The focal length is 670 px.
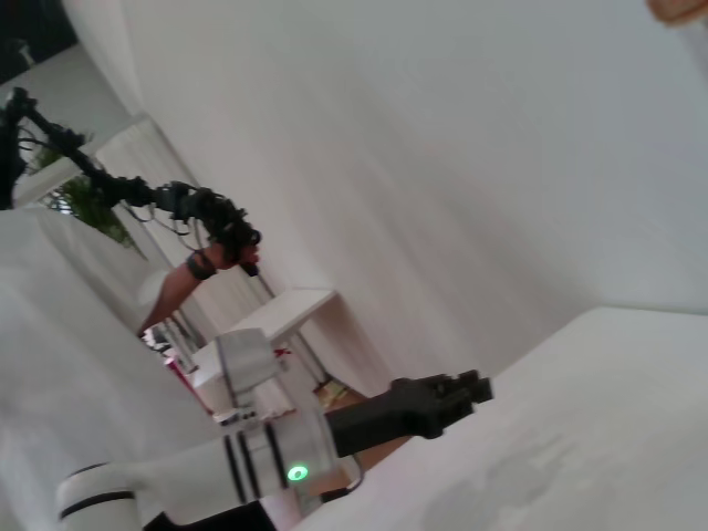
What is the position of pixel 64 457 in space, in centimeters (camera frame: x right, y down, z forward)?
(-41.3, 26.5, 94.1)

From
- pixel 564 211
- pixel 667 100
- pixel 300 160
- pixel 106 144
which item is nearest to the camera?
pixel 667 100

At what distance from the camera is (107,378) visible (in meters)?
1.015

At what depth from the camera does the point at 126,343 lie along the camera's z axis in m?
1.068

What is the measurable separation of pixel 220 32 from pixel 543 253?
970mm

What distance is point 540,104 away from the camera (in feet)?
2.390

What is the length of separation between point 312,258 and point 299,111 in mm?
699

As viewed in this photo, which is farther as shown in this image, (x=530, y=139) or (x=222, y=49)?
(x=222, y=49)

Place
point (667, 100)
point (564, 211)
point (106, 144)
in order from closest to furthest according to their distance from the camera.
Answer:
point (667, 100) → point (564, 211) → point (106, 144)

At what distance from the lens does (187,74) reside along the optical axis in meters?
1.991

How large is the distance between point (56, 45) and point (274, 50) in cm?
326.9

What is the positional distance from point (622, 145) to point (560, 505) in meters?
0.345

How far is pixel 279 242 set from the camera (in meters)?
2.262

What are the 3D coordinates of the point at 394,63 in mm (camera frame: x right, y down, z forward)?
(46, -285, 942)

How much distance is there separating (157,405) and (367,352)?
3.686 feet

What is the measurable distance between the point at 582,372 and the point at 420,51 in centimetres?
44.6

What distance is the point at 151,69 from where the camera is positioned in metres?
2.380

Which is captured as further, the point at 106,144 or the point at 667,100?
the point at 106,144

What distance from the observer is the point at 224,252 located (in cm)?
101.4

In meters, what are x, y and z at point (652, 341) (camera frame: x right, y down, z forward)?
(0.304, 0.078, 0.707)

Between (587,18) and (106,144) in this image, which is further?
(106,144)

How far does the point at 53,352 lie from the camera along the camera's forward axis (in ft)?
3.268

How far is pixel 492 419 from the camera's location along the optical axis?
742mm
